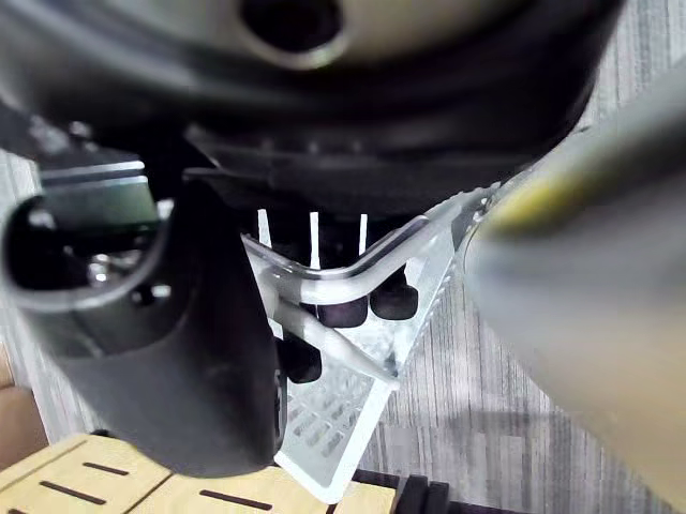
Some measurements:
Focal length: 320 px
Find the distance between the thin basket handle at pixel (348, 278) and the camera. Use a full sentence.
By my estimate, the thin basket handle at pixel (348, 278) is 87 mm from the camera.
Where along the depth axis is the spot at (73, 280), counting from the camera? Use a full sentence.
From where the picture was taken, the spot at (73, 280) is about 45 mm away.
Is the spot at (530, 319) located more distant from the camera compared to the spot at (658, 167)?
Yes
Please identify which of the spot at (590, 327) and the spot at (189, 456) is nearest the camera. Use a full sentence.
Weighing the spot at (590, 327) against the spot at (189, 456) for camera distance, the nearer is the spot at (189, 456).
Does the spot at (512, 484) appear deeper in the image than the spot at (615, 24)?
Yes
